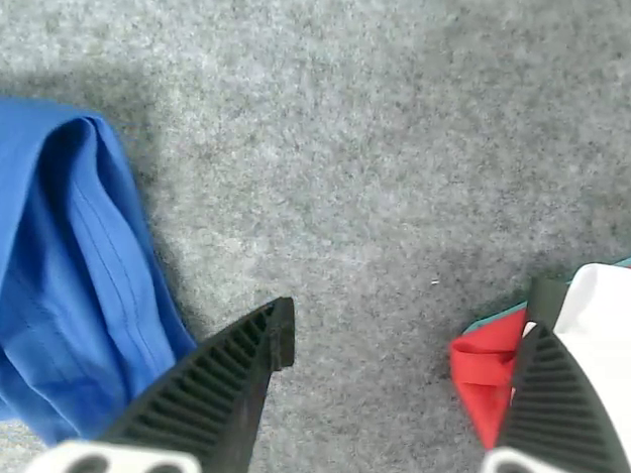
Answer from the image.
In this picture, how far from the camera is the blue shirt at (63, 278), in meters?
0.177 meters
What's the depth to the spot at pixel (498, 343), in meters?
0.186 meters
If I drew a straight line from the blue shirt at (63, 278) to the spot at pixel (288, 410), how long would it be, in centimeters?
11.1 centimeters
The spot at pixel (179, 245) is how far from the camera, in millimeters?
186 millimeters
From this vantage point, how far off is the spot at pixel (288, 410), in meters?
0.210 meters
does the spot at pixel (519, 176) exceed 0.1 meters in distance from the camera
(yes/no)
yes
